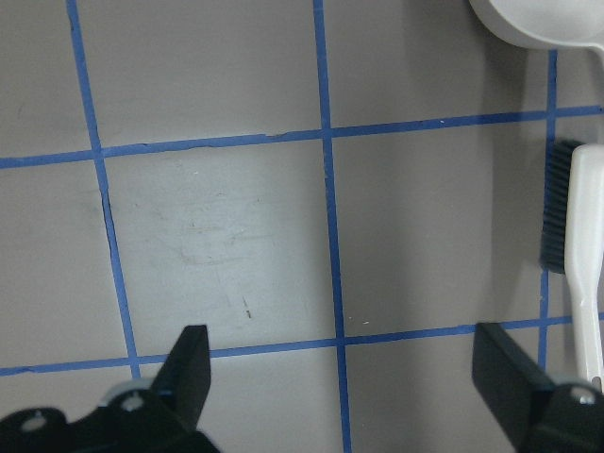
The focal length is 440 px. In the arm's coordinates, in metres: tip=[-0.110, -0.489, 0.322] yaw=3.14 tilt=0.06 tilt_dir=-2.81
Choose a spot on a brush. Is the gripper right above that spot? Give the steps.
Brush: at (573, 209)
Going straight down, the gripper lands at: (310, 205)
Gap right in the picture ≈ 0.259 m
Gap up in the picture ≈ -0.003 m
Picture right, in the arm's axes = (cos(yaw), sin(yaw)) = (cos(3.14), sin(3.14)) = (-1.000, 0.002)
Picture up, in the arm's axes = (-sin(yaw), cos(yaw)) = (-0.002, -1.000)
Move = gap right × picture right + gap up × picture up = 0.259 × (-1.000, 0.002) + (-0.003) × (-0.002, -1.000) = (-0.259, 0.004) m
New position = tip + move = (-0.110, -0.489) + (-0.259, 0.004) = (-0.369, -0.485) m
Distance to move = √((-0.259)² + 0.004²) = 0.259 m
Lined up (within 0.02 m)? 0.259 ≥ 0.02, so no
